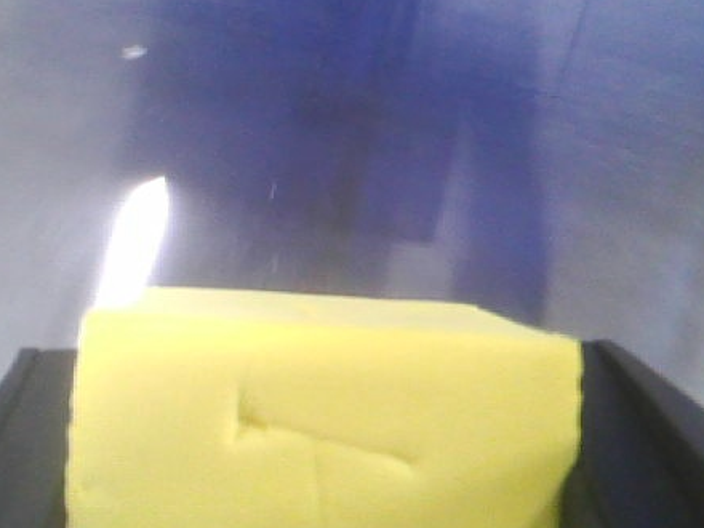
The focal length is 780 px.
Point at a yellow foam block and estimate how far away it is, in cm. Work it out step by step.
Pixel: (276, 444)
Opposite edges: (71, 442), (578, 442)
Size in pixels = 578 - 71 = 507 px
Real size: about 5.5 cm
Depth = focal length * real size / size in pixels = 780 * 5.5 / 507 = 8.5 cm
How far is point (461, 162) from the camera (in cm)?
27.4
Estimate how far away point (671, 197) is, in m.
0.27
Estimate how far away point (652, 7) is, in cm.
29.7
